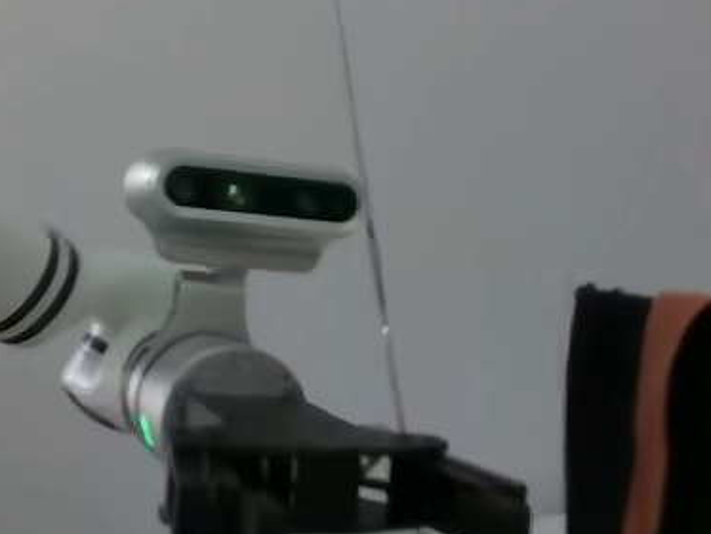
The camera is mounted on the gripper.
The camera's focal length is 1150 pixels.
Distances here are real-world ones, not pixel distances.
Query: Measure the straight-line distance from the point at (353, 126) to the point at (555, 525).
Result: 30.9 cm.
Query: Estimate depth: the point at (161, 485).
Result: 80.9 cm.
Query: Is the point at (490, 115) less than 50 cm away from where the picture was taken?
Result: Nope.
